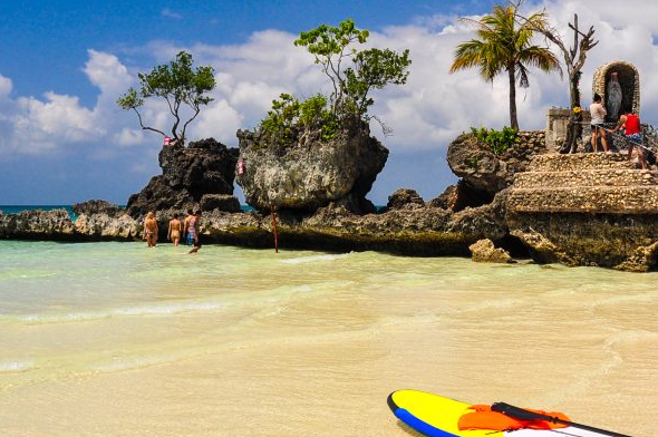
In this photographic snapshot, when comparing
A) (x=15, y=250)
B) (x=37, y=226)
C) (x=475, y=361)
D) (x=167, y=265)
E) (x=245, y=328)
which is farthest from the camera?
(x=37, y=226)

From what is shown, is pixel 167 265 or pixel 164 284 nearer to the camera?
pixel 164 284

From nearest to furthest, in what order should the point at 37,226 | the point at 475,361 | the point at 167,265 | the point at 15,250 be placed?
the point at 475,361
the point at 167,265
the point at 15,250
the point at 37,226

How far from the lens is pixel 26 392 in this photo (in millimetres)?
5831

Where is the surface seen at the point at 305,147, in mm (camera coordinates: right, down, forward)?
(-789, -2390, 23030)

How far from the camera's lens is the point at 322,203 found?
909 inches

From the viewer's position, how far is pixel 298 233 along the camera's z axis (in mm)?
23826

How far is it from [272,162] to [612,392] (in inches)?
752

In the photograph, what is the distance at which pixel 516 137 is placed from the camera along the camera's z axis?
1979 cm

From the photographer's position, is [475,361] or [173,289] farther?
[173,289]

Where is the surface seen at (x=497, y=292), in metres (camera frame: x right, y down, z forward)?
(2.92, 1.27, 11.77)

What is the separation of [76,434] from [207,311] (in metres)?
5.44

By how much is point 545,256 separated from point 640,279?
11.0 ft

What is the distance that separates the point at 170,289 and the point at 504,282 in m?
6.43

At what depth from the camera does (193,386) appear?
19.4ft

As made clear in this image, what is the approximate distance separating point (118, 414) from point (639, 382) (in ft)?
13.4

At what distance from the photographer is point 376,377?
238 inches

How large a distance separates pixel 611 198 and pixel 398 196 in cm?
1230

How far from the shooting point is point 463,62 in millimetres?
22045

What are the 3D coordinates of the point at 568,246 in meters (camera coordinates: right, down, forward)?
(5.71, 0.68, 16.13)

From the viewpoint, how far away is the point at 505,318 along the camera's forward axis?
9.00 metres

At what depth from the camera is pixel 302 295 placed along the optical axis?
11.9 meters
